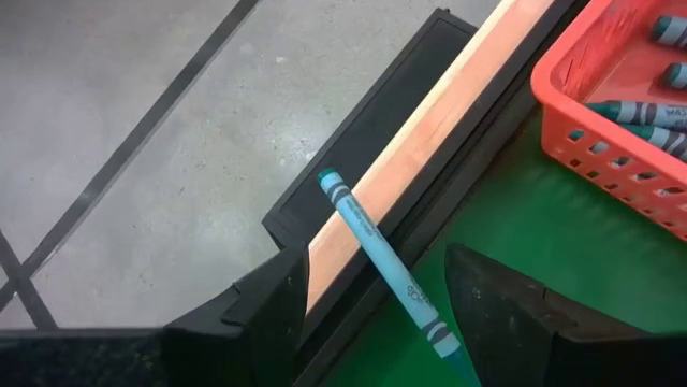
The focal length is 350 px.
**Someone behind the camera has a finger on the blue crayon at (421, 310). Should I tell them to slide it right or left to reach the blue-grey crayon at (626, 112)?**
right

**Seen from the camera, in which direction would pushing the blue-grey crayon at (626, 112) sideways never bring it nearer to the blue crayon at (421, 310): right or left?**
right

